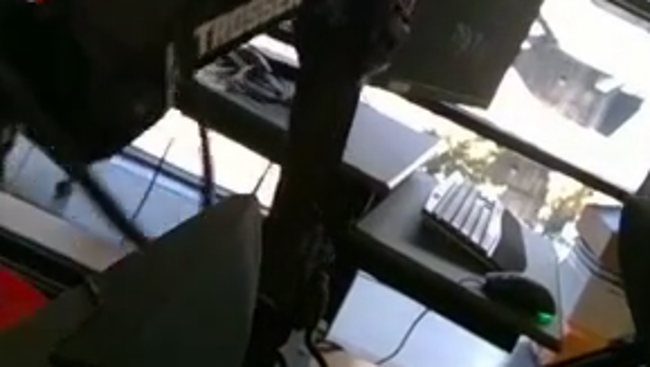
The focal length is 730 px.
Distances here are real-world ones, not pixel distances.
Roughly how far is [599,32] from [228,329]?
367.0 centimetres

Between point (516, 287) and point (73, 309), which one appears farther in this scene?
point (516, 287)

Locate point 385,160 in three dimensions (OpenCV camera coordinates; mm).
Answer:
(109, -42, 1292)

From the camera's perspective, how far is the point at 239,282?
0.10 metres

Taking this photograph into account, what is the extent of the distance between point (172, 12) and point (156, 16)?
0.043 ft

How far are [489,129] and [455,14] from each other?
2.53 m

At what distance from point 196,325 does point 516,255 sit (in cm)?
130.3

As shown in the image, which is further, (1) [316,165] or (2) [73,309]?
(1) [316,165]

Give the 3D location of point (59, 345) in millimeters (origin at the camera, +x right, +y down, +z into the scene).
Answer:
(-23, 14, 66)

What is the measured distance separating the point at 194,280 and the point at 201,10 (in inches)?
12.96

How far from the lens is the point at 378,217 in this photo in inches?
48.14

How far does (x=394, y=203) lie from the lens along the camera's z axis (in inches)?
51.83

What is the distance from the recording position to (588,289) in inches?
138.43

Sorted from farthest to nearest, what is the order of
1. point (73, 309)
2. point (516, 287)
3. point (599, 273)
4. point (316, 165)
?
point (599, 273) > point (516, 287) > point (316, 165) > point (73, 309)

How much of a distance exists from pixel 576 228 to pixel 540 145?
46.1 centimetres

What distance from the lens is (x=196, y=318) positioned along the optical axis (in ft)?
0.27

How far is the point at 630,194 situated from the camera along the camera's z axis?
358.8 cm

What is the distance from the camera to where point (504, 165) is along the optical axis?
11.801ft

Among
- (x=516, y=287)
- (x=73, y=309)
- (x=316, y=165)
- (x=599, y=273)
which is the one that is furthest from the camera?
(x=599, y=273)

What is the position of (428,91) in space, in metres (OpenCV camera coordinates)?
(0.173, -0.154, 1.196)

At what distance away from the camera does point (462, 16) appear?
1.14 meters

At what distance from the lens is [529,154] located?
358.2cm
